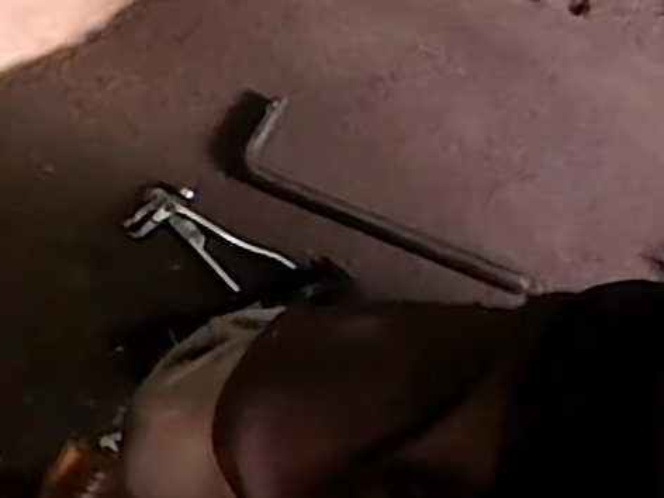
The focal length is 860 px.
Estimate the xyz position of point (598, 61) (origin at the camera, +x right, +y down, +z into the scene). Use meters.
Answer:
(0.360, -0.254, 1.149)

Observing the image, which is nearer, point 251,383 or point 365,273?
point 251,383

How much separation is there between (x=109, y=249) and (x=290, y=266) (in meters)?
0.229

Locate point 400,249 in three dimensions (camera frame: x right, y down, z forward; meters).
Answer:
(0.082, 0.001, 1.033)

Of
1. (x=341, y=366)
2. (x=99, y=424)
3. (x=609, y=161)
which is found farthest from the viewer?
(x=609, y=161)

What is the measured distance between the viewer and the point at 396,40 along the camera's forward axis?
3.994ft

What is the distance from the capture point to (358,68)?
1.202m

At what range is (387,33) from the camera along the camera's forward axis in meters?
1.222

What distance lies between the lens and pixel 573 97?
111.9cm

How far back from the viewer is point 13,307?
1019mm

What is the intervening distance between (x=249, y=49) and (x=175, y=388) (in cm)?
61.9

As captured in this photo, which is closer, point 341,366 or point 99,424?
point 341,366

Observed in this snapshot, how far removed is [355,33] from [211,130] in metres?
0.253

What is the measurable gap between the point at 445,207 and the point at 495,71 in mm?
224

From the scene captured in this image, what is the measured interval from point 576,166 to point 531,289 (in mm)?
189

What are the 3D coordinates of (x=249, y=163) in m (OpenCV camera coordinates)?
(-0.105, -0.109, 1.100)

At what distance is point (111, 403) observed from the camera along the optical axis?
3.231ft

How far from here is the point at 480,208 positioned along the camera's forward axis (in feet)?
3.441

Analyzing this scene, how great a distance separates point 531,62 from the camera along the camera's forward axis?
3.785 ft

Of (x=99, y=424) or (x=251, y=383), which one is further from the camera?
(x=99, y=424)

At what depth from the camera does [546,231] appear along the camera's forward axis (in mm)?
1036

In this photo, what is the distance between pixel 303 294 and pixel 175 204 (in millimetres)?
208

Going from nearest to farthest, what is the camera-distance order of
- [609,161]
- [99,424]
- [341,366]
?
[341,366] < [99,424] < [609,161]
